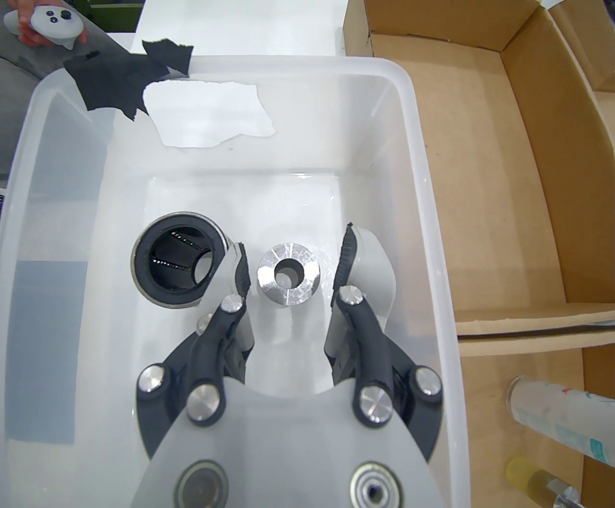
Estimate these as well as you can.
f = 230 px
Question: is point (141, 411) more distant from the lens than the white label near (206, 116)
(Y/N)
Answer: N.

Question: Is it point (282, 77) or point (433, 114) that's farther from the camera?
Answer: point (433, 114)

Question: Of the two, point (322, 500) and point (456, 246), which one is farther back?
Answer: point (456, 246)

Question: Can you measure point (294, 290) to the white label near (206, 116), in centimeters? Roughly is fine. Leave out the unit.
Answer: 12

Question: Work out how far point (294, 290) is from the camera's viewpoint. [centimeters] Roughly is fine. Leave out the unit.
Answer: 14

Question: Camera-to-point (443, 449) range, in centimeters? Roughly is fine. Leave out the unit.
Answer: 9

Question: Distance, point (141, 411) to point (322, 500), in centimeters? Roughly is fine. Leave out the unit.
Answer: 5

